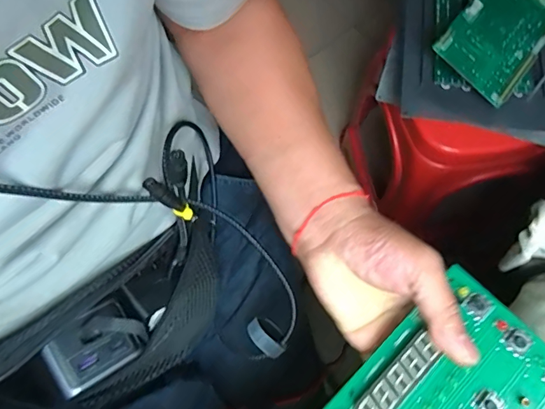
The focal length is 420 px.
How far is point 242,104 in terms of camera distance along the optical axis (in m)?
0.319

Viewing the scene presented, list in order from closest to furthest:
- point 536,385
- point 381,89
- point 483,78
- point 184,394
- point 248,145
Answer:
point 536,385, point 248,145, point 184,394, point 483,78, point 381,89

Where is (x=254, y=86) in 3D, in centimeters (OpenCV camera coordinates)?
(-1.1, -8.9, 31.9)

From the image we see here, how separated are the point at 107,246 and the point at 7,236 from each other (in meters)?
0.063

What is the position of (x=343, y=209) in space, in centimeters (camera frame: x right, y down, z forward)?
(5.0, 0.3, 28.8)

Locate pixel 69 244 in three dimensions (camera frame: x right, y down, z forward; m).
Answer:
(-0.125, 0.023, 0.305)

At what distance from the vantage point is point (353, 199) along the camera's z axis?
290 mm

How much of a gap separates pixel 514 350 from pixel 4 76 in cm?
30.4

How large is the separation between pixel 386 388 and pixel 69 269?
0.733 ft

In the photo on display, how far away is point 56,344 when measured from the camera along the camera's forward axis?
12.50 inches

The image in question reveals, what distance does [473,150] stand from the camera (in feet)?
1.968

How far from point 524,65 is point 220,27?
43.3 centimetres

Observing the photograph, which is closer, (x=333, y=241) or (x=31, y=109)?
(x=31, y=109)

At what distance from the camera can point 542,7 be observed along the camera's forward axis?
0.525 m

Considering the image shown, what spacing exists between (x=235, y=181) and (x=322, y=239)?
185 millimetres

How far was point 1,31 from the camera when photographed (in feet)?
0.639

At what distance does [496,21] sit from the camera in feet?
1.672

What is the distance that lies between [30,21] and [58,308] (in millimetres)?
191

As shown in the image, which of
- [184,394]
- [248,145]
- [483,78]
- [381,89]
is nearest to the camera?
[248,145]

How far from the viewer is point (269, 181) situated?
1.045ft

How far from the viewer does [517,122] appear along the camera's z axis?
523 mm

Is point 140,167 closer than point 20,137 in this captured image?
No

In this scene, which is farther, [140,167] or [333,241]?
[140,167]
